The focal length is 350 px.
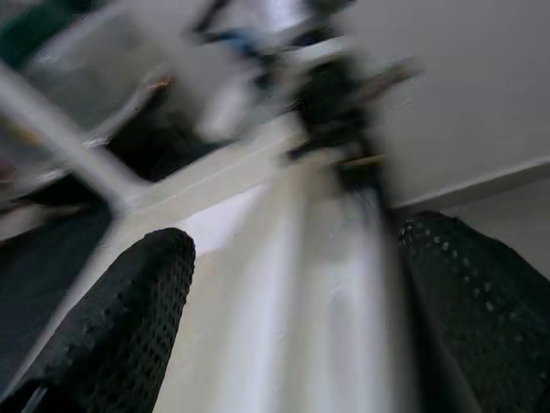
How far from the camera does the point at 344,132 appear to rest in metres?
0.258

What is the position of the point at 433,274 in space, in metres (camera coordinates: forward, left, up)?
(0.082, -0.036, -0.016)

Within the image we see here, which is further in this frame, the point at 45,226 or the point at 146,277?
the point at 45,226

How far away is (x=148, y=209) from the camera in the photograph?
1.591 ft

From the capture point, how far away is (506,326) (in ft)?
0.202

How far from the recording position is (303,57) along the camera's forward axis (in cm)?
22.5

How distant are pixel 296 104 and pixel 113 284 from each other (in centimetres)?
20.9

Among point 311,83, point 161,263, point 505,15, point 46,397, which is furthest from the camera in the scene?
point 505,15

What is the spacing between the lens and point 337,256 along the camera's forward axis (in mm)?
270

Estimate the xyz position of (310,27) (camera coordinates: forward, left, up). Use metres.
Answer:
(0.236, -0.022, 0.120)

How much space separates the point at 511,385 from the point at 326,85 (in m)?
0.210

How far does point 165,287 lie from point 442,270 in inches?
2.41

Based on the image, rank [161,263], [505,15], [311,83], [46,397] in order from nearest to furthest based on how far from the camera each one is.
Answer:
[46,397] → [161,263] → [311,83] → [505,15]

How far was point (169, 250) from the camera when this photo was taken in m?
0.082

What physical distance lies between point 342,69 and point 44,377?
0.227 metres

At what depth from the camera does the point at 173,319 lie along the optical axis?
3.01 inches

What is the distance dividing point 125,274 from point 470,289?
0.070 m

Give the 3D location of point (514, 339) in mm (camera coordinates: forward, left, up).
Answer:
(60, -41, -23)

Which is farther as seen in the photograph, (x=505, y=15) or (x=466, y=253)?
(x=505, y=15)

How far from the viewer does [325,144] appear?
26.7 cm

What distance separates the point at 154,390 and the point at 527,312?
6.9 centimetres

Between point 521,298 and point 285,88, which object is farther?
point 285,88

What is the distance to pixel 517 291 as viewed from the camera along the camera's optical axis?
6.2 cm
